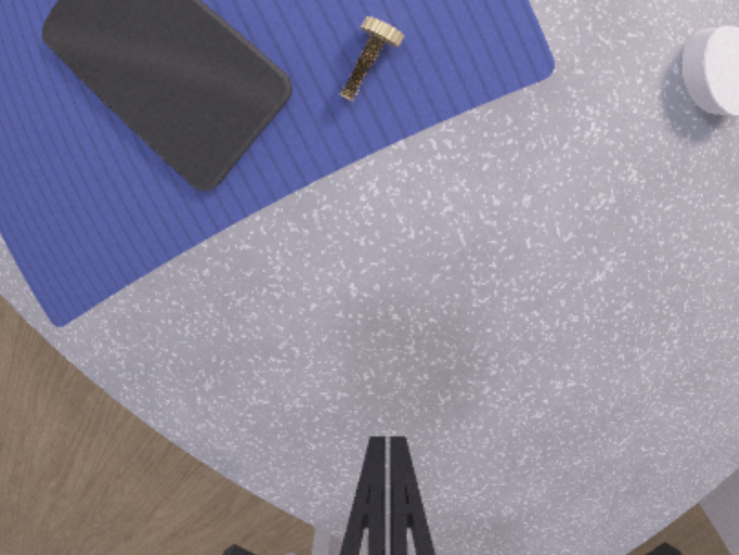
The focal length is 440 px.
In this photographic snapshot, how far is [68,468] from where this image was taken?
55.37 inches

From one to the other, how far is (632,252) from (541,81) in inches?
4.31

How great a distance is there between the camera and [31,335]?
1.154 metres

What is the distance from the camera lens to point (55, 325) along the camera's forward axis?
0.246m

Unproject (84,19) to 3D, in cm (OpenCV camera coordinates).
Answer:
(-15.1, -13.2, 16.6)

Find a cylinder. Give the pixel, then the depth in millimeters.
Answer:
[723, 72], 153 millimeters

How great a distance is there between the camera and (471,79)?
0.185 meters

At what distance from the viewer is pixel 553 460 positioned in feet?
0.909

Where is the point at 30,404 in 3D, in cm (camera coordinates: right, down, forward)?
(-131.0, 49.3, 128.1)

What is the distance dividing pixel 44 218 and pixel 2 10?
13.9 centimetres

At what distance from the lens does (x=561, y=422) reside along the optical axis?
26.2cm

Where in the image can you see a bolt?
(371, 52)

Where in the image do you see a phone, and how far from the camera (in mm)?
[165,62], 177 mm

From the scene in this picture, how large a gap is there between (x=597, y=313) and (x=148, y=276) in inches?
10.26

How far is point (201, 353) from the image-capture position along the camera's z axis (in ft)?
0.812

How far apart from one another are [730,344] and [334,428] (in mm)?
289

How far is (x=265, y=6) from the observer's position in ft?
0.570
